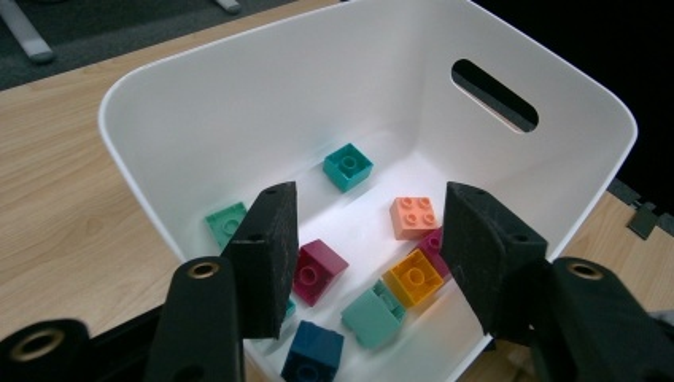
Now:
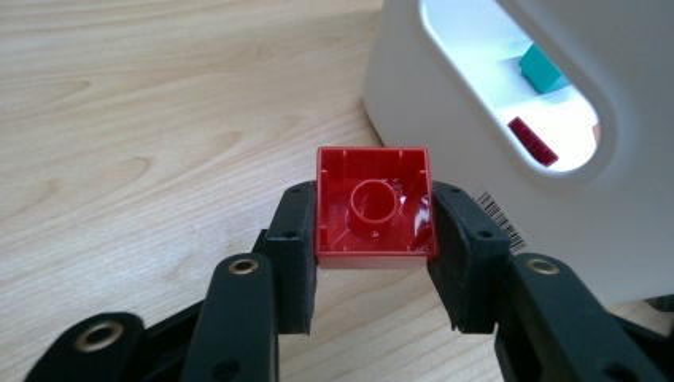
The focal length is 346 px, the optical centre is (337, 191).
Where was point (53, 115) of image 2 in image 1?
out of view
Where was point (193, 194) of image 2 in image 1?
out of view
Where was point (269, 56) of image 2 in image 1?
[98, 228]
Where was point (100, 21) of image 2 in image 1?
out of view
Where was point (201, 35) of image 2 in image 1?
[26, 227]
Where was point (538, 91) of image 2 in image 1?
[342, 190]
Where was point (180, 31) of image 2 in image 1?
[3, 228]
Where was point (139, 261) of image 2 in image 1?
out of view
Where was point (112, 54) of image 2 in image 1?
out of view
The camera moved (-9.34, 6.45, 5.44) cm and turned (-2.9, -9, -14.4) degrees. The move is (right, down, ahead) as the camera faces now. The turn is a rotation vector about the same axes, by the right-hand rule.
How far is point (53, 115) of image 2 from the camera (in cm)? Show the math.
In image 1: out of view, so can't triangulate
Estimated depth ≈ 18.4 cm
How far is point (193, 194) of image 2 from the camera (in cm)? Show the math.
In image 1: out of view, so can't triangulate
Estimated depth ≈ 17.7 cm
